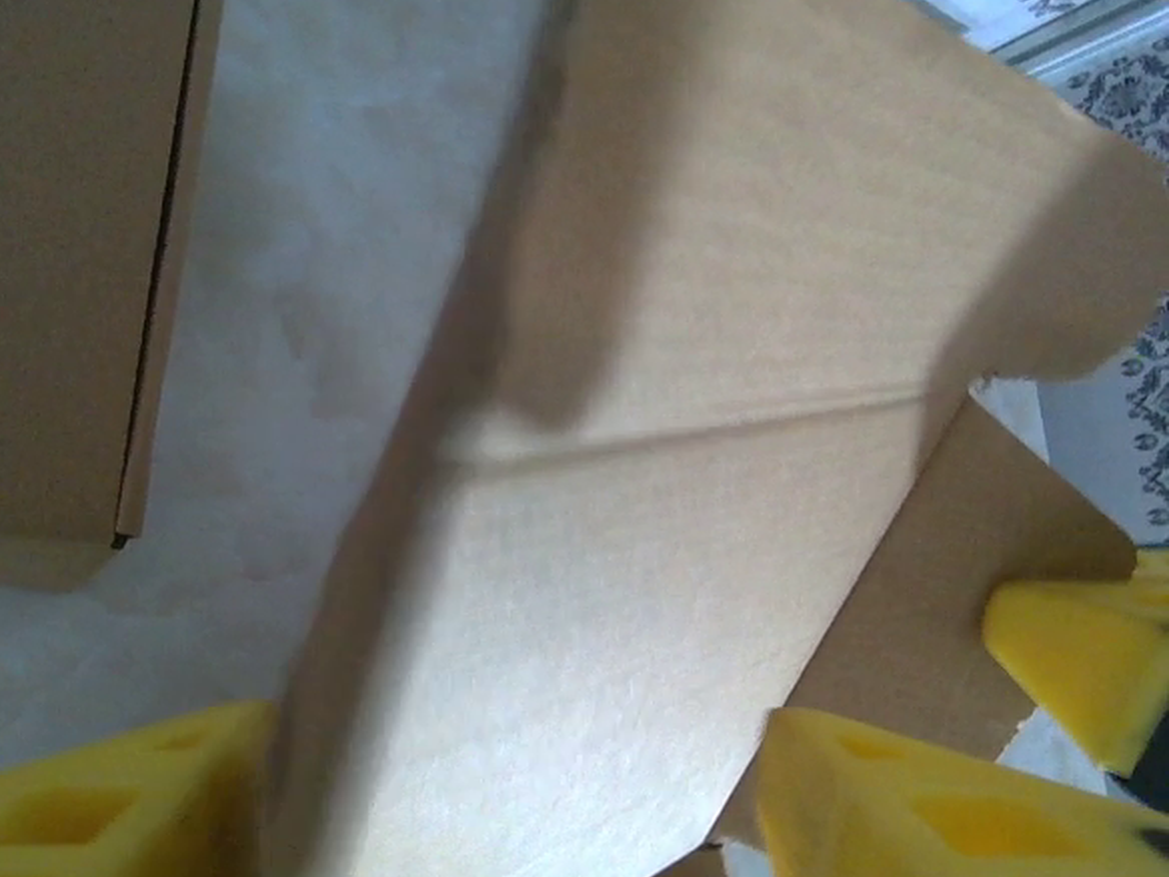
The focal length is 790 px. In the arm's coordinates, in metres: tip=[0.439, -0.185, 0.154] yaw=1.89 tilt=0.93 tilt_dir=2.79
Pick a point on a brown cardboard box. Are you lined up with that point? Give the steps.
Brown cardboard box: pixel (51, 91)
Spot straight below the gripper: (171, 686)
Gap right in the image ≈ -0.050 m
Gap up in the image ≈ 0.112 m
Image right, in the arm's axes = (cos(yaw), sin(yaw)) = (cos(1.89), sin(1.89)) = (-0.314, 0.949)
Image up, in the arm's axes = (-sin(yaw), cos(yaw)) = (-0.949, -0.314)
Move = gap right × image right + gap up × image up = -0.050 × (-0.314, 0.949) + 0.112 × (-0.949, -0.314) = (-0.091, -0.083) m
New position = tip + move = (0.439, -0.185) + (-0.091, -0.083) = (0.348, -0.268) m
Length of the move = √((-0.091)² + (-0.083)²) = 0.123 m
Lined up (within 0.02 m)? 0.123 ≥ 0.02, so no
